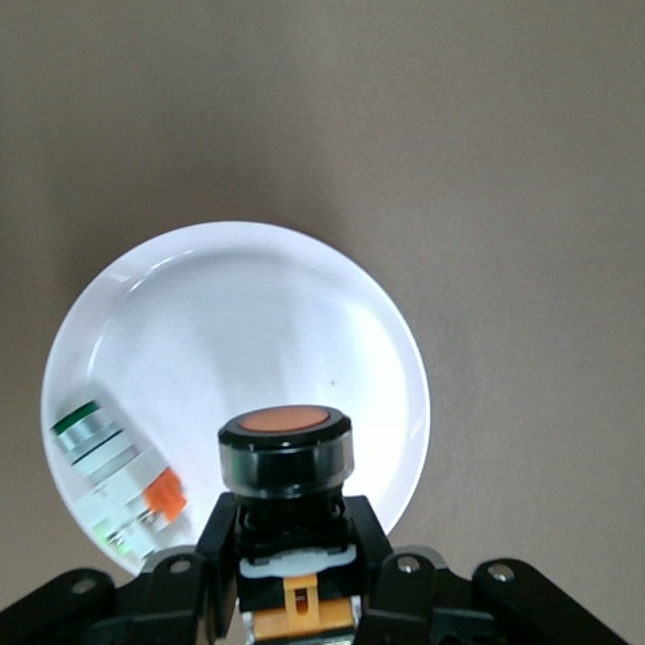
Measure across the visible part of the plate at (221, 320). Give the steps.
Actual size ≈ 18.1 cm
Edge pixels: (41, 420), (420, 356)
Size in the image = √((420 - 41)² + (420 - 356)²) = 384 px
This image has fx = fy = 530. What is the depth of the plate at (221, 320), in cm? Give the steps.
Depth = focal length · actual size / size in the image = 530 · 18.1 / 384 = 25.0 cm
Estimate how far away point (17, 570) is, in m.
0.274
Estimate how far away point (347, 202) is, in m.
0.259
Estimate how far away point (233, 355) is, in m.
0.262
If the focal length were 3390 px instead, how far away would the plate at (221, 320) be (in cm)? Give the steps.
Depth = focal length · actual size / size in the image = 3390 · 18.1 / 384 = 159.8 cm
